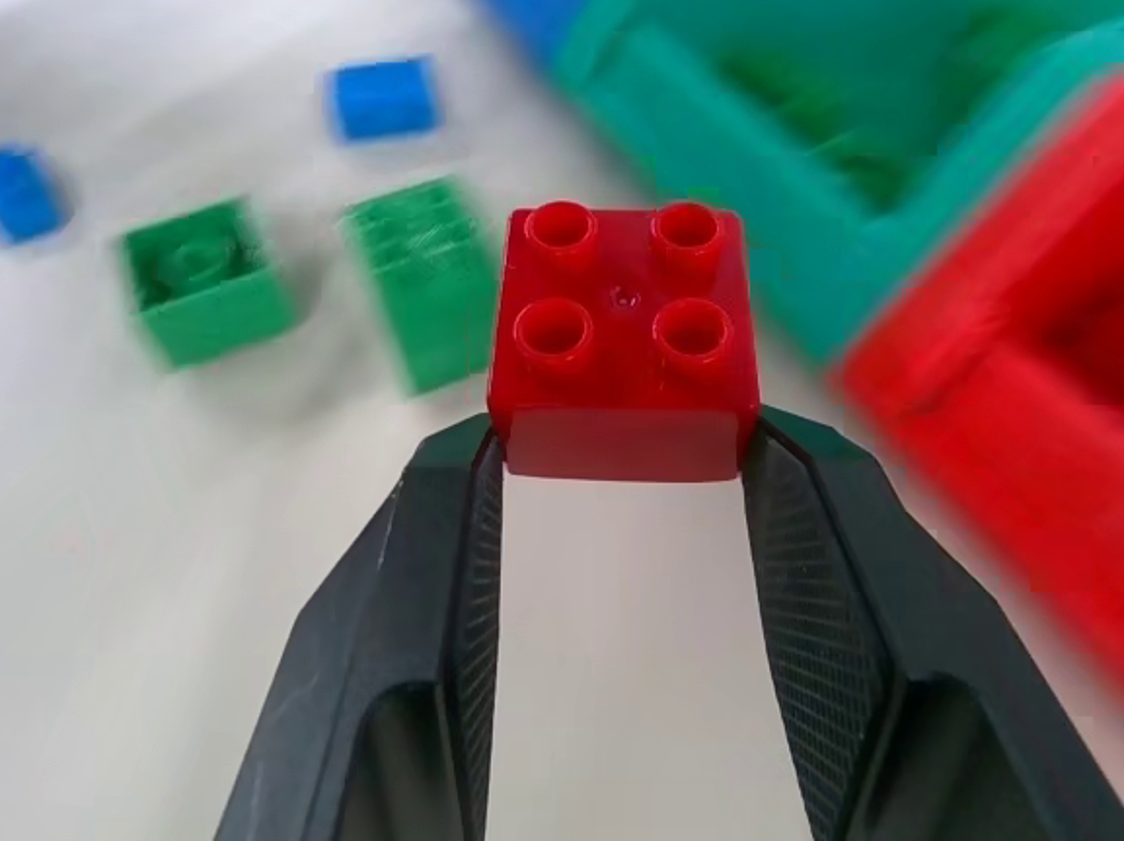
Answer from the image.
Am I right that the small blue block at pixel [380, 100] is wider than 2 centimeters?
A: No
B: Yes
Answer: B
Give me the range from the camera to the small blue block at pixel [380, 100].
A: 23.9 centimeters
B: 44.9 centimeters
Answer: A
